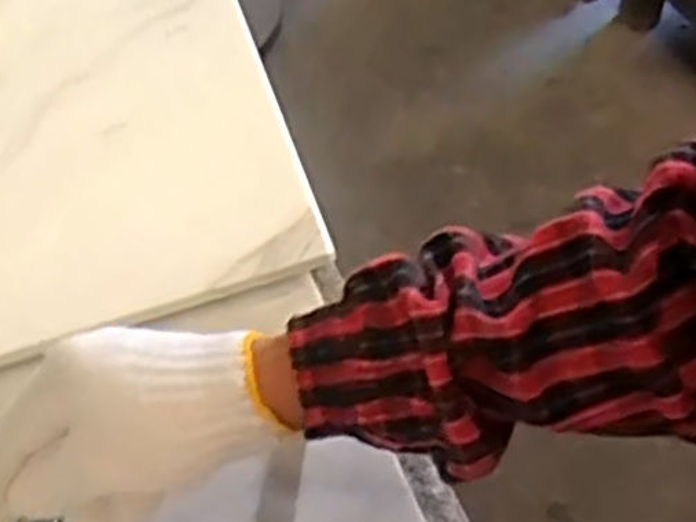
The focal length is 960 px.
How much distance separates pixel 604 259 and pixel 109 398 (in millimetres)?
195

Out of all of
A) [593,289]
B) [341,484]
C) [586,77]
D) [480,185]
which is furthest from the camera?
[586,77]

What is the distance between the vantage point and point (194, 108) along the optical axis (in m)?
0.62

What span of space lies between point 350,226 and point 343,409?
1130 millimetres

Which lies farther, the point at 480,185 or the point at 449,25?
the point at 449,25

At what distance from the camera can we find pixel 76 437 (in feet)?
1.23

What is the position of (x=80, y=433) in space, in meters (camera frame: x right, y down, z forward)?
(-0.105, 0.068, 0.375)

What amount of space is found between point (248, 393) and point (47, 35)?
407 mm

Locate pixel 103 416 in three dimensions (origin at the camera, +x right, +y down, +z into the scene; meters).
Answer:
(-0.095, 0.061, 0.372)

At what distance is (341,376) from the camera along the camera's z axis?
0.36 m

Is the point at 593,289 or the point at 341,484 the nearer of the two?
the point at 593,289

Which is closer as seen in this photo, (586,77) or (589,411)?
(589,411)

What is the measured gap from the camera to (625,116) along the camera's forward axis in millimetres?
1595

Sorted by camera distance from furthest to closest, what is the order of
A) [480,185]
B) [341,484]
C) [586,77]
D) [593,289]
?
[586,77], [480,185], [341,484], [593,289]

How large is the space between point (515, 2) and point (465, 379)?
6.020ft

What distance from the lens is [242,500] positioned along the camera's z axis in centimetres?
47.6

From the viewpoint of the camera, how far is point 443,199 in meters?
1.49

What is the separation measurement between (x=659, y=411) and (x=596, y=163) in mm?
1214

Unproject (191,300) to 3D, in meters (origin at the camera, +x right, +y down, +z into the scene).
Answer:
(-0.086, 0.022, 0.525)

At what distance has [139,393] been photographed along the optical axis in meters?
0.37

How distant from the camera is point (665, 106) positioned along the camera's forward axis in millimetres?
1652

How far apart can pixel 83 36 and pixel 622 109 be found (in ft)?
3.75

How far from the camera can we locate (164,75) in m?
0.64
